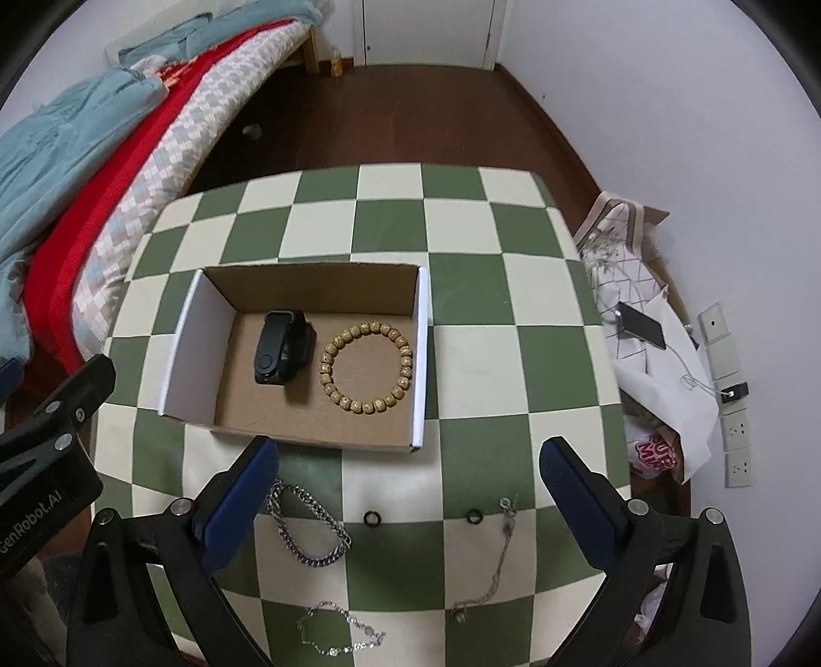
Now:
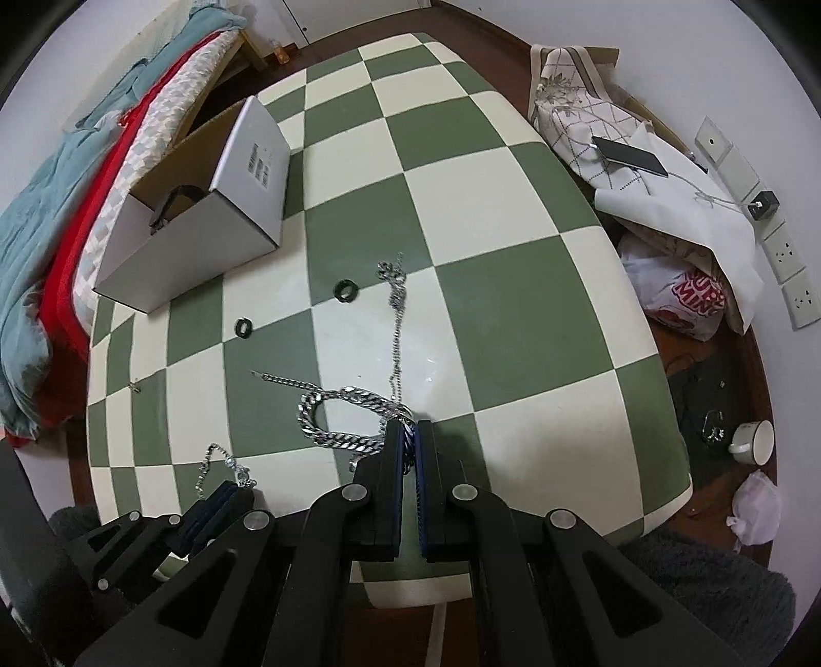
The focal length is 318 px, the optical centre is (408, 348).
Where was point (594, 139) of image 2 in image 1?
[619, 304]
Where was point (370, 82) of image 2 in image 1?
[500, 253]
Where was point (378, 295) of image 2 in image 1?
[496, 522]
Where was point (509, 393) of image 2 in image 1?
[554, 585]
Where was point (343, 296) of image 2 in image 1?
[471, 519]
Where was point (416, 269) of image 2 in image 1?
[524, 508]
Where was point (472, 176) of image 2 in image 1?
[572, 434]
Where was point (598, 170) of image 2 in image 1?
[611, 331]
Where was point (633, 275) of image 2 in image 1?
[607, 425]
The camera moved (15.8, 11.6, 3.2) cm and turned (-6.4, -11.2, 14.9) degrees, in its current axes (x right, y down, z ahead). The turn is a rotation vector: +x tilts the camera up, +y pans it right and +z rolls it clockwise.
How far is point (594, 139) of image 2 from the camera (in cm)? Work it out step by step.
In image 1: (619, 304)
Lens distortion: too large to triangulate
Estimated depth ~ 42.1 cm
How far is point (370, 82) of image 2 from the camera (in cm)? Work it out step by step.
In image 1: (500, 253)
Lens distortion: too large to triangulate
Estimated depth ~ 24.2 cm
